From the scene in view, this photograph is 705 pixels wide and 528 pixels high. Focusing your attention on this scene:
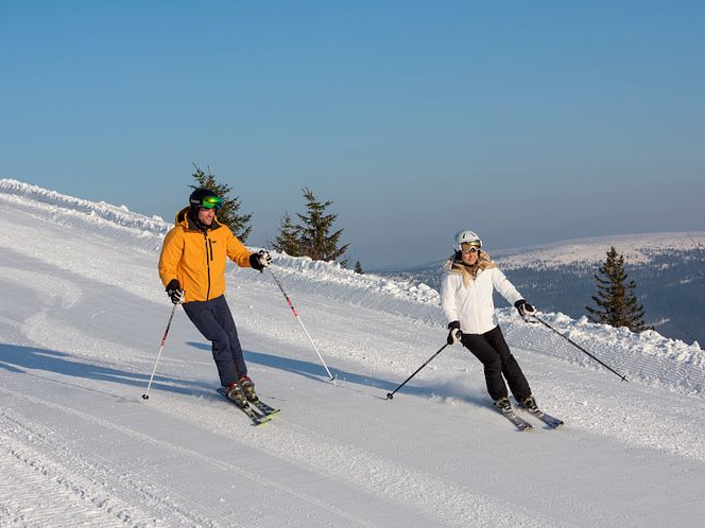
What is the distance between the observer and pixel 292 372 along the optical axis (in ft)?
30.0

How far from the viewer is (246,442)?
6461mm

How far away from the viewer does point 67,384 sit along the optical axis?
27.9 feet

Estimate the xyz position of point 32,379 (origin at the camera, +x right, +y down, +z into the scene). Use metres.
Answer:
(-3.46, 1.25, 8.71)

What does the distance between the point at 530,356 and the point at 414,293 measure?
413 cm

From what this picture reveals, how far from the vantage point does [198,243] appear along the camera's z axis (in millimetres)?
7416

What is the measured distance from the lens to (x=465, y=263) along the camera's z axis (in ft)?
23.4

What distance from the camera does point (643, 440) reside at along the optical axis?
259 inches

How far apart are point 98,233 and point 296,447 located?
52.0ft

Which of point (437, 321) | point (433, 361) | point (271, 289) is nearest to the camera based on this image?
point (433, 361)

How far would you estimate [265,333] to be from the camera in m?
11.3

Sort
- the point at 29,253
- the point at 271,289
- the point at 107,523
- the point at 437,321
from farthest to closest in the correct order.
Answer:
the point at 29,253 > the point at 271,289 > the point at 437,321 > the point at 107,523

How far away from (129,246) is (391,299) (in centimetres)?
826

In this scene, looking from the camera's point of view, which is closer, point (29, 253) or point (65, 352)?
point (65, 352)

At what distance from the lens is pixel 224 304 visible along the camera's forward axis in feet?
25.0

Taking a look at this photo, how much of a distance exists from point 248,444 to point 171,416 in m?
1.17

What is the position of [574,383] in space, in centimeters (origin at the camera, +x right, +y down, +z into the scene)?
(240, 129, 861)

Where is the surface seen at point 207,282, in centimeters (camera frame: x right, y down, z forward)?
(-134, 17, 745)

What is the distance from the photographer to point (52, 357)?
9956mm

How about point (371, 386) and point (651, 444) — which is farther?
point (371, 386)

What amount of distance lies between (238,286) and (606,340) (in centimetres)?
716

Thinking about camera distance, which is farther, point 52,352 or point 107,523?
point 52,352

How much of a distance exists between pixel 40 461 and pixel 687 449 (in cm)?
497
